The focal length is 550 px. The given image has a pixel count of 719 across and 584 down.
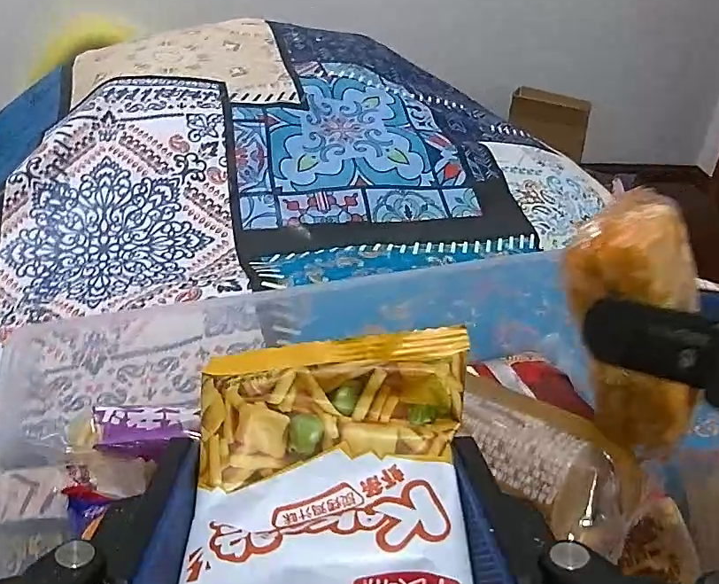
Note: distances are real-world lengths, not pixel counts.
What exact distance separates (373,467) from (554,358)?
0.669ft

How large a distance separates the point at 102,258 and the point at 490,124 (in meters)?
0.396

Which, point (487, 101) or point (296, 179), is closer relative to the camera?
point (296, 179)

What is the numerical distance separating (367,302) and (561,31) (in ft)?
4.715

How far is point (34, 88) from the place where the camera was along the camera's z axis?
434 millimetres

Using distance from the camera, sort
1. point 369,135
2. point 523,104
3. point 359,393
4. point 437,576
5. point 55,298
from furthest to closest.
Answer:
point 523,104, point 369,135, point 55,298, point 359,393, point 437,576

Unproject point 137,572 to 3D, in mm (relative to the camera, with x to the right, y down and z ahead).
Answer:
(-35, 45, 73)

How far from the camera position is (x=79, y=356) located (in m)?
0.251

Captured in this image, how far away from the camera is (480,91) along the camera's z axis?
4.732ft

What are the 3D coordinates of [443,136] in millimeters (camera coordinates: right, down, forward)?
(74, -137, 464)

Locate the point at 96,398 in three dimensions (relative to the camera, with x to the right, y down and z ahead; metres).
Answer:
(-0.125, 0.050, 0.235)

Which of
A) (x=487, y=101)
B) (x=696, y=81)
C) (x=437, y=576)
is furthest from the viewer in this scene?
(x=696, y=81)

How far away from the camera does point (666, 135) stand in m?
1.747

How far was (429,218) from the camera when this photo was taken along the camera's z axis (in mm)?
412

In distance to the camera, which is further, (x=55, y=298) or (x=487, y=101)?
(x=487, y=101)

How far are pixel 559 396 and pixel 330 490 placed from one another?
0.143 m

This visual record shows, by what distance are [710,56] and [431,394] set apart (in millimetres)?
2108

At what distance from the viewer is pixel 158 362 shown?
0.833 feet

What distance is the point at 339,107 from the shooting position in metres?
0.450

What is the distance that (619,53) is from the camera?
4.799ft

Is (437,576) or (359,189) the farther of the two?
(359,189)

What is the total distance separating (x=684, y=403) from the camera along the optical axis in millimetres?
140

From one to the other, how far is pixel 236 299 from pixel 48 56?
44.00 inches
